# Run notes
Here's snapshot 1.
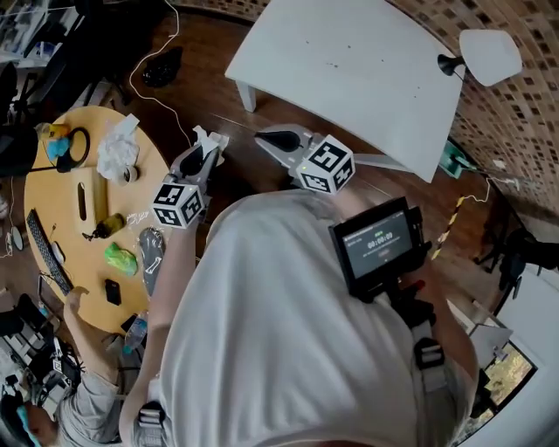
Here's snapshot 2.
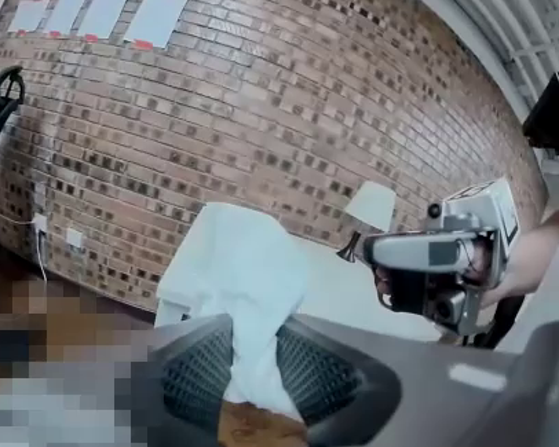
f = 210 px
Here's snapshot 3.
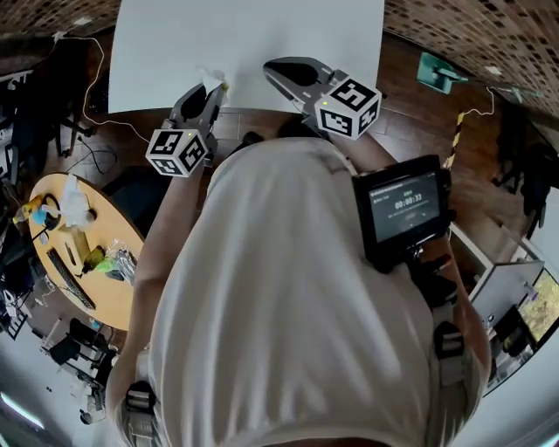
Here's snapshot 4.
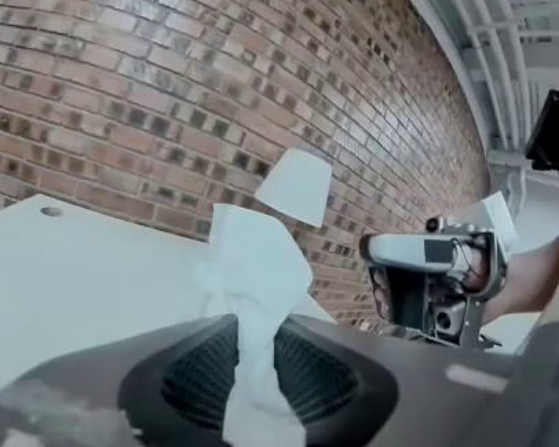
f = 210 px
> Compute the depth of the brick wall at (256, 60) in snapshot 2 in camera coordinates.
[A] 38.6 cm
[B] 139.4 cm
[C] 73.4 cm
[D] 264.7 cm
C
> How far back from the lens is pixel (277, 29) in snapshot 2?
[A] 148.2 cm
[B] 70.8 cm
B
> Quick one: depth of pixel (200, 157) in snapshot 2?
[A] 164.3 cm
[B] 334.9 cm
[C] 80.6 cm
C
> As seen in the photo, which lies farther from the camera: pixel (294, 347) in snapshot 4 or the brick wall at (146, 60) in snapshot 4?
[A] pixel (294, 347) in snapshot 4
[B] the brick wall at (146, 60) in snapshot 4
B
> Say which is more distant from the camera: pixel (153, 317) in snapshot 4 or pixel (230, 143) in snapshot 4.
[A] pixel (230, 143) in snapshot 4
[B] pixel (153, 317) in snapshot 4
A
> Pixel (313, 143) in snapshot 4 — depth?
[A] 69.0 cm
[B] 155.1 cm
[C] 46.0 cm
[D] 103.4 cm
A
